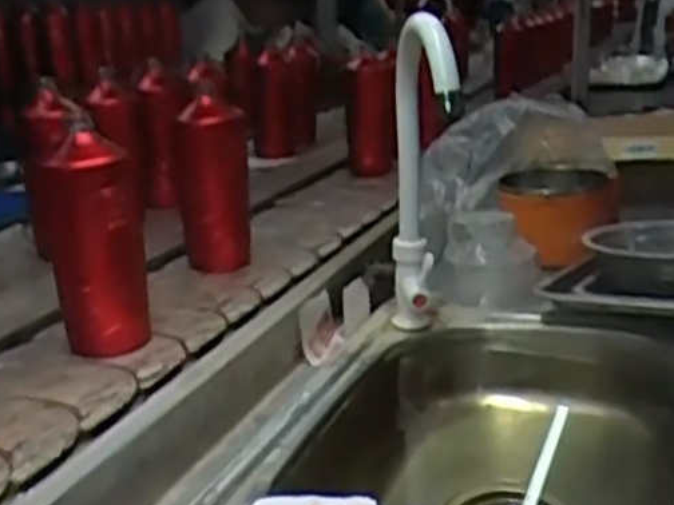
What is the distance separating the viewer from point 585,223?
42.01 inches

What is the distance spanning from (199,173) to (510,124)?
385 mm

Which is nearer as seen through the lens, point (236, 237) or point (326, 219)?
point (236, 237)

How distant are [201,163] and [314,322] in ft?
0.755

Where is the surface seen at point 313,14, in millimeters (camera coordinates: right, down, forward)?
(-63, -646, 2538)

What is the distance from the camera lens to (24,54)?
7.725 ft

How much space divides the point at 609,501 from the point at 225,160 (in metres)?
0.554

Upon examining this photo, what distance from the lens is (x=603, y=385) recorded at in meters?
0.919

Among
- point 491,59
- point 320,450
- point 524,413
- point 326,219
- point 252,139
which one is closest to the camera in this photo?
point 524,413

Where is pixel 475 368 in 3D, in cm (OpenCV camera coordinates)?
(14.9, 12.4, 99.3)

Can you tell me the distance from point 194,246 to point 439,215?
0.953ft

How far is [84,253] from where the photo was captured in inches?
32.77

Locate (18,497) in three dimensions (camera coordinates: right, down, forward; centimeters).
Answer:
(-21.2, 16.3, 63.7)

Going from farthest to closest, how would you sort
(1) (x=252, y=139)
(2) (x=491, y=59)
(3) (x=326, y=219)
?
1. (2) (x=491, y=59)
2. (1) (x=252, y=139)
3. (3) (x=326, y=219)

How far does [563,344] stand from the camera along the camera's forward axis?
926 millimetres

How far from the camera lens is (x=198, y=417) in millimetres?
759

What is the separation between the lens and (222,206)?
1.068 m

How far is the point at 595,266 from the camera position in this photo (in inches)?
38.89

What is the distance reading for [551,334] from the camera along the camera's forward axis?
935 millimetres

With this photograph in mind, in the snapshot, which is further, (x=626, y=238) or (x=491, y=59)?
(x=491, y=59)

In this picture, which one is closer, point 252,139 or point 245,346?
point 245,346

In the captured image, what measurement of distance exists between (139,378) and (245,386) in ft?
0.346

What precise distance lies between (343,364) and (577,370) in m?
0.247
